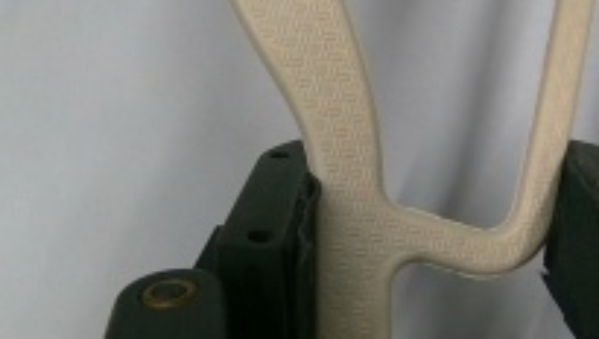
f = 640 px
> Estimate, in the real 3D scene, the distance from the surface at (439, 65) to the surface at (495, 83). I need it in millimetres. A rough figure will do. Answer in JSON.
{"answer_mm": 12}
> Estimate, in the real 3D scene, the distance from the surface at (109, 4) to the surface at (59, 51). I need it in millimetres. A rough figure will do. Answer in JSON.
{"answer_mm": 15}
> Estimate, in the real 3D scene, the distance from the surface at (544, 18) to the surface at (384, 252). I need it in millimetres. A rough figure will do. Answer in JSON.
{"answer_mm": 70}
> Has the surface at (544, 18) got more than 80 mm of space between it and the camera? Answer in JSON.
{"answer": true}
> Which sits further from the lens, the surface at (439, 65) or the surface at (384, 252)? Answer in JSON.
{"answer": "surface at (439, 65)"}
> How far is the surface at (54, 30) from where the picture was taken (millimetres)? A rough figure will do. Answer in JSON.
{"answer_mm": 149}
> depth from camera for the surface at (495, 83)
I need it in millimetres. A rough figure will do. Answer in JSON.
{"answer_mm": 128}
